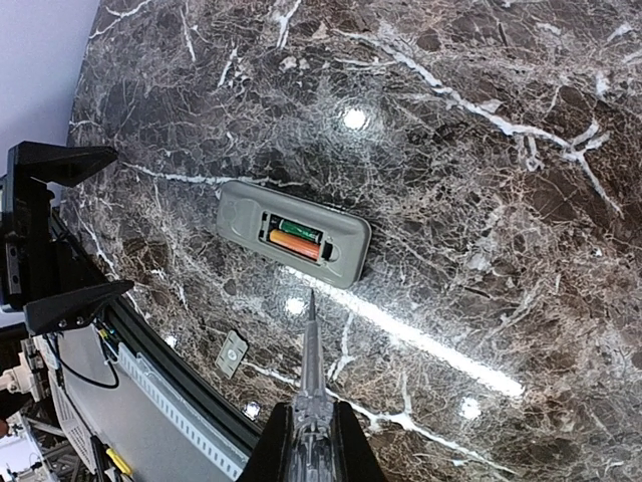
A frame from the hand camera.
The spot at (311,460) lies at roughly seven centimetres from the camera.
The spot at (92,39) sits forty-four centimetres from the camera.
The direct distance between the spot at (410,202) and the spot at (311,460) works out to seventeen centimetres.
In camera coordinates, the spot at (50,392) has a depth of one hundred centimetres.
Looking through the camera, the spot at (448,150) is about twenty centimetres away.
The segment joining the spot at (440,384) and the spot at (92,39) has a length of sixty-nine centimetres.
